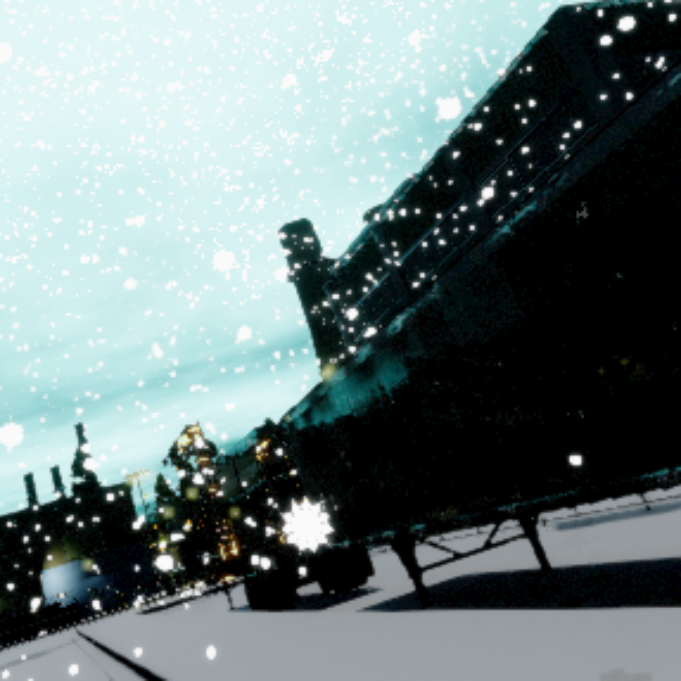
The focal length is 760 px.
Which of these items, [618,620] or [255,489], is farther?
[255,489]

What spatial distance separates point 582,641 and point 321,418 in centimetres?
892

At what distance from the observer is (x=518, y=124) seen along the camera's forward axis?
30.8 meters

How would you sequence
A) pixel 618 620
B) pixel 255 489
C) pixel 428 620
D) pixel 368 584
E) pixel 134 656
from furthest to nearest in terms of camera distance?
pixel 255 489 > pixel 368 584 > pixel 134 656 > pixel 428 620 > pixel 618 620

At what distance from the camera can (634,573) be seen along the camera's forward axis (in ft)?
37.0

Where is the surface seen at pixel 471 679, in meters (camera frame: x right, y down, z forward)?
(0.77, 2.22, 5.59)

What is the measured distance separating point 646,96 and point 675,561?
23.2 feet

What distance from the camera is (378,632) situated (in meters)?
8.91

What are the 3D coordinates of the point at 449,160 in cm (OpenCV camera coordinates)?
(440, -816, 3466)

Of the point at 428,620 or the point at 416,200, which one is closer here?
the point at 428,620

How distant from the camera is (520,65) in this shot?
2983 centimetres

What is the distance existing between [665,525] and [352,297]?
106 feet

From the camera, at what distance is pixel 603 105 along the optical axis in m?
26.9

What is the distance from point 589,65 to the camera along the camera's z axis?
2690 centimetres

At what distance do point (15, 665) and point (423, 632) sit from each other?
2720 cm

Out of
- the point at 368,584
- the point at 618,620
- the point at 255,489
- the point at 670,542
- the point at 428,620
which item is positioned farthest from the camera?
the point at 255,489

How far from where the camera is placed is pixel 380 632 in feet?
29.1

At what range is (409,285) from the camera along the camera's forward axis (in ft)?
133

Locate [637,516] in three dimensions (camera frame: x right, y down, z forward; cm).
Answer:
(530, 319, 1626)

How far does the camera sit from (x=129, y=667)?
14.8 metres

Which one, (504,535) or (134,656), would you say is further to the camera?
(504,535)

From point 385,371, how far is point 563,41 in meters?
20.5

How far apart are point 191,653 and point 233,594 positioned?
84.1ft
